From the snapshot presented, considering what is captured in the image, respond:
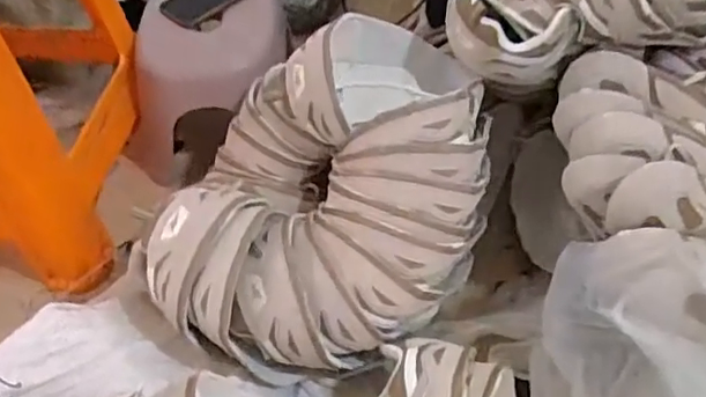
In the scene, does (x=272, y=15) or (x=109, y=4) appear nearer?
(x=109, y=4)

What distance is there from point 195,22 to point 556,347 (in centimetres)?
67.4

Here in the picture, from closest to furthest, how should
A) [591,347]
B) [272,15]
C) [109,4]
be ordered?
[591,347], [109,4], [272,15]

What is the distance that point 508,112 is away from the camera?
3.086 ft

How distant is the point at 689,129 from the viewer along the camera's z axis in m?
0.696

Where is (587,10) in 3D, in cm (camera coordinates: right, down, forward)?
(25.1, -20.1, 72.4)

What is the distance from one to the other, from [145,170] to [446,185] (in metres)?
0.490

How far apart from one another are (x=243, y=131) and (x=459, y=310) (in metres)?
0.353

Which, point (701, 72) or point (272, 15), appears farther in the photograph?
point (272, 15)

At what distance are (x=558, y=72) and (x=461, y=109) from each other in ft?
0.546

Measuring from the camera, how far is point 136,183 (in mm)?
950

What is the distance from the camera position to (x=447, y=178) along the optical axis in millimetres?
671

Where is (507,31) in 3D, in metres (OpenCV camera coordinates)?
(0.173, -0.186, 0.750)

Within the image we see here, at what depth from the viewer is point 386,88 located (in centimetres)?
82.6

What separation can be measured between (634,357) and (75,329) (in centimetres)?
51.8

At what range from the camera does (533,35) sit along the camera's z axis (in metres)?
0.734

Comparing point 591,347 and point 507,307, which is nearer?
point 591,347

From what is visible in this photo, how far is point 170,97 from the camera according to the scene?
0.966m

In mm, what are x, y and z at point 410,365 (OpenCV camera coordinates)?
(54, 157, 628)

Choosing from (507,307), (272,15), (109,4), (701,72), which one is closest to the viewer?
(701,72)

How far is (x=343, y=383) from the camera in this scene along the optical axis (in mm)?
744

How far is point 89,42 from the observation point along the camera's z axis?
1.083 m

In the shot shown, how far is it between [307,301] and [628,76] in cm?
42.5
